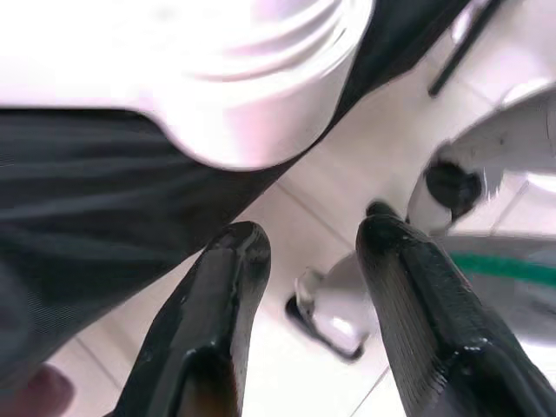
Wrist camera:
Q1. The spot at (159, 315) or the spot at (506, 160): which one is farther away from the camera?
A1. It's the spot at (506, 160).

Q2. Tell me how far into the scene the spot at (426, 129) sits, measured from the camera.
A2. Looks like 82.7 centimeters.

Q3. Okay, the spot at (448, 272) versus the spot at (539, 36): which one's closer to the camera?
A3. The spot at (448, 272) is nearer the lens.

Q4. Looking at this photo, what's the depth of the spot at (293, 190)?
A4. Roughly 78.7 centimeters from the viewpoint.

